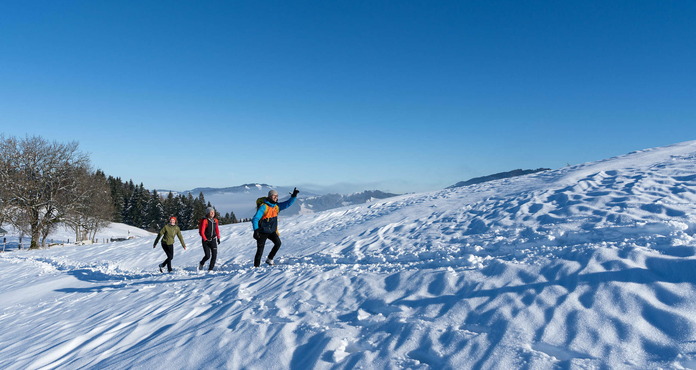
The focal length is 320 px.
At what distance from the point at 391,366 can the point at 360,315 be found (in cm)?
117

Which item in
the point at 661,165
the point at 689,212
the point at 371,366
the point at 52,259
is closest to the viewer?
the point at 371,366

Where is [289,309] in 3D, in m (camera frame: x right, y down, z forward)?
(-0.84, 1.78, 4.51)

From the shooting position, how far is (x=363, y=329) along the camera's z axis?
3615 mm

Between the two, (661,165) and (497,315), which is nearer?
(497,315)

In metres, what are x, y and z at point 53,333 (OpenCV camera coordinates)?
(-4.60, 2.33, 4.95)

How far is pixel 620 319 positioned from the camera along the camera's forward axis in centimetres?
290

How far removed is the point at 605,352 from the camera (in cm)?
256

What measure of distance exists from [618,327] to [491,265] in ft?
6.09

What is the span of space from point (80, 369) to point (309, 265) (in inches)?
162

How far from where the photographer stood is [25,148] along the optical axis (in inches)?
1041

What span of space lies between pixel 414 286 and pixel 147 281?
7.31 metres

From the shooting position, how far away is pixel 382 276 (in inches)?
207

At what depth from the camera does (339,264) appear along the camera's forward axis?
687 cm

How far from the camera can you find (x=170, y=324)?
4539 mm

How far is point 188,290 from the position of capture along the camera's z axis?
6422 mm

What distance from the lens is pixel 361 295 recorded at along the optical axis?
4.64 m

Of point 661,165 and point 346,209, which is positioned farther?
point 346,209

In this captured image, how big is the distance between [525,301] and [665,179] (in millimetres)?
7105

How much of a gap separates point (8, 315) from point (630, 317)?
34.5 feet

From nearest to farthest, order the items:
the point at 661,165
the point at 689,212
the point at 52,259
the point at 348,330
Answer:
the point at 348,330 → the point at 689,212 → the point at 661,165 → the point at 52,259

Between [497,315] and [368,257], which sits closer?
[497,315]

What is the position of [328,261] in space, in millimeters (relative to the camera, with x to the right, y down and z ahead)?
(-455, 1772, 7293)
